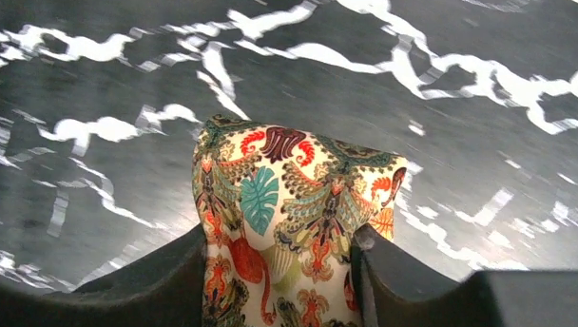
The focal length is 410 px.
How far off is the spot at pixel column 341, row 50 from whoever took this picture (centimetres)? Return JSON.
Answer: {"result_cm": 16.3}
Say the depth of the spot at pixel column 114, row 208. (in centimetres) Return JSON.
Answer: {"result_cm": 15.9}
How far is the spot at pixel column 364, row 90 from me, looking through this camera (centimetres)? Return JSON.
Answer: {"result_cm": 16.1}
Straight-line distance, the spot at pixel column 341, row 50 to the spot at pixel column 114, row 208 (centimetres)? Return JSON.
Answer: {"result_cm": 10.7}
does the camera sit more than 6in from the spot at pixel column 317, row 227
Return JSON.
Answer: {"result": false}
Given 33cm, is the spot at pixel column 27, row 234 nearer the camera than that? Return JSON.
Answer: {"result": true}
